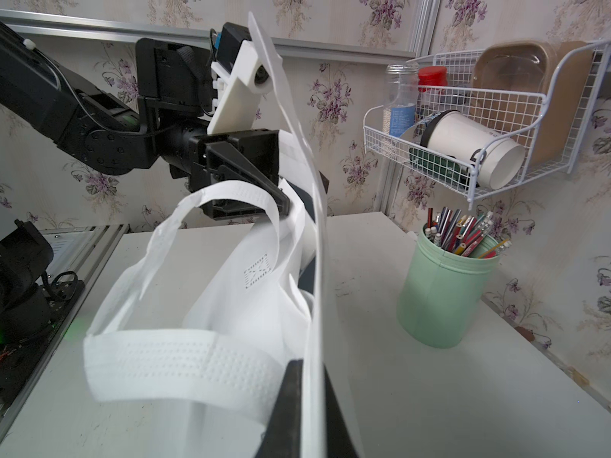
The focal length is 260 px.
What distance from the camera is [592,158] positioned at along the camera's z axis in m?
0.382

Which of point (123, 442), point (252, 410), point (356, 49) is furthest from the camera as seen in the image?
point (356, 49)

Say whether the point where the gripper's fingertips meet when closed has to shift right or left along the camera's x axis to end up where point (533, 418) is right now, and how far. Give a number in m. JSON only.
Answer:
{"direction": "right", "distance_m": 0.285}

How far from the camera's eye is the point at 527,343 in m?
0.422

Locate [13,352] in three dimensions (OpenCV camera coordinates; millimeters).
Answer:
(-391, 154, 337)

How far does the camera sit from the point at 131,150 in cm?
25.8

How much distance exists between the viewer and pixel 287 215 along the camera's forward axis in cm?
19.7

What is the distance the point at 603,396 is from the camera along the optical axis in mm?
378

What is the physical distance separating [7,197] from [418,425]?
881 mm

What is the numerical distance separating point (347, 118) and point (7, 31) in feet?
2.022

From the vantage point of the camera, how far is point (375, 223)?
2.424 ft

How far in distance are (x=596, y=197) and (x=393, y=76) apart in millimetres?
352

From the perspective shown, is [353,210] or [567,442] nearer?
[567,442]

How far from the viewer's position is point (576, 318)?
40.5 centimetres

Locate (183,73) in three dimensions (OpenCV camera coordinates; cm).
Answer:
(-11.9, -14.1, 24.7)

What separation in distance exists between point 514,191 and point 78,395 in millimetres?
734

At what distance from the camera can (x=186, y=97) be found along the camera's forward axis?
255 millimetres

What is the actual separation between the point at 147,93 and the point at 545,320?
652 millimetres

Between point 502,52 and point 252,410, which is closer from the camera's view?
point 252,410

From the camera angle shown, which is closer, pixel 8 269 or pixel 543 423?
pixel 8 269

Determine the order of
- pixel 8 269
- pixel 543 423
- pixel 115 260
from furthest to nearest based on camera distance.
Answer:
pixel 115 260 → pixel 543 423 → pixel 8 269

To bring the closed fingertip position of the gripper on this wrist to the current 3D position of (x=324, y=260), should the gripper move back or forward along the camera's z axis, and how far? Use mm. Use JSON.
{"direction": "forward", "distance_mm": 21}

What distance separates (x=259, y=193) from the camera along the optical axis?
19.2 centimetres

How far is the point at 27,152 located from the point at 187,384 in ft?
2.388

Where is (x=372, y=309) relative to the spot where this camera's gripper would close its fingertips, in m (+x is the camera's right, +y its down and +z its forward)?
(0.121, 0.084, 0.366)

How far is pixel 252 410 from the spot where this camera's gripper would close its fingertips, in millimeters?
20

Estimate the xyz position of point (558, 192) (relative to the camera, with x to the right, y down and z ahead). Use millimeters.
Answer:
(409, -55, 421)
